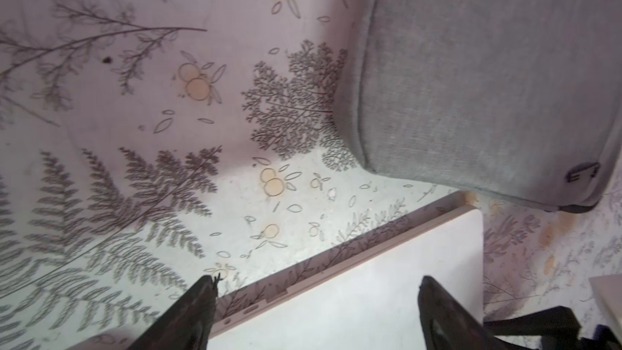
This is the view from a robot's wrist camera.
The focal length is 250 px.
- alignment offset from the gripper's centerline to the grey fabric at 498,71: right: 10.1 centimetres / up: 5.7 centimetres
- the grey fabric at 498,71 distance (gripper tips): 14.1 centimetres
